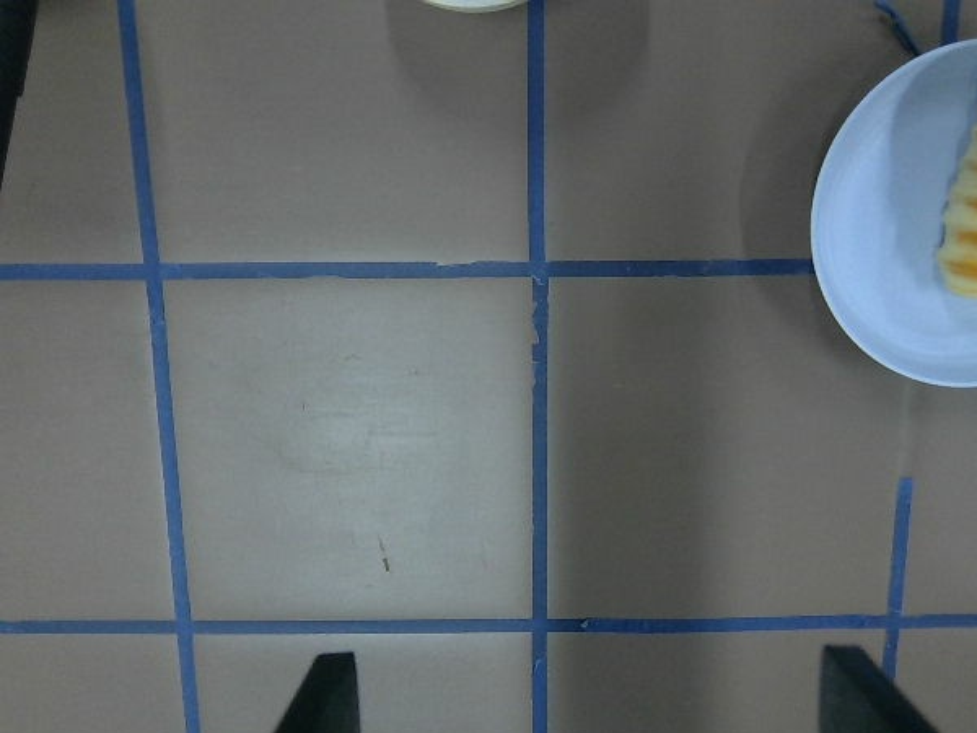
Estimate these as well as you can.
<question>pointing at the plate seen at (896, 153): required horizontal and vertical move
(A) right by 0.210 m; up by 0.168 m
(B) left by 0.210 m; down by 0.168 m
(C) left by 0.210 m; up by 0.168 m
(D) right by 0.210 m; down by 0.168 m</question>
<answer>A</answer>
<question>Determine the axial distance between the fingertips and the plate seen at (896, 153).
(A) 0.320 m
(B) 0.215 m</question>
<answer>A</answer>
